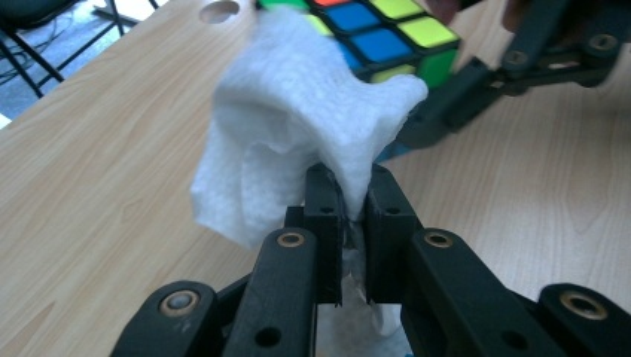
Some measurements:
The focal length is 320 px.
measured depth of the point at (17, 210): 25.5 centimeters.
farther of the point at (476, 223) and the point at (535, 121): The point at (535, 121).
the point at (284, 87) distance to camera: 8.3 centimeters.
